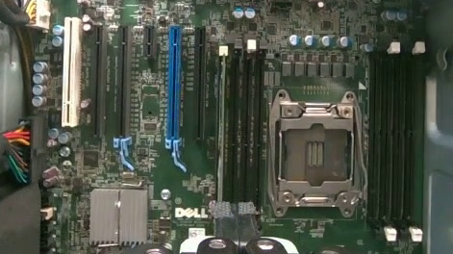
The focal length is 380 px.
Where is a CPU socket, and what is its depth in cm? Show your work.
Position in the image: (314, 138)
Edges: (315, 205), (316, 103)
Apparent size = √((316 - 315)² + (205 - 103)²) = 102 px
Actual size ≈ 8.4 cm
Depth = focal length × actual size / apparent size = 380 × 8.4 / 102 = 31.3 cm
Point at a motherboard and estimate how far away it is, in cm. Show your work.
Position in the image: (192, 94)
Edges: (47, 113), (421, 115)
Apparent size = √((421 - 47)² + (115 - 113)²) = 374 px
Actual size ≈ 30.9 cm
Depth = focal length × actual size / apparent size = 380 × 30.9 / 374 = 31.4 cm
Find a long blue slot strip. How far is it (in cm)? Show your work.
Position in the image: (173, 144)
Edges: (172, 26), (176, 165)
Apparent size = √((176 - 172)² + (165 - 26)²) = 139 px
Actual size ≈ 11.0 cm
Depth = focal length × actual size / apparent size = 380 × 11.0 / 139 = 30.1 cm
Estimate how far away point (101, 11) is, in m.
0.31
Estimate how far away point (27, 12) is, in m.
0.28
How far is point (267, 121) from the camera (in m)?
0.31
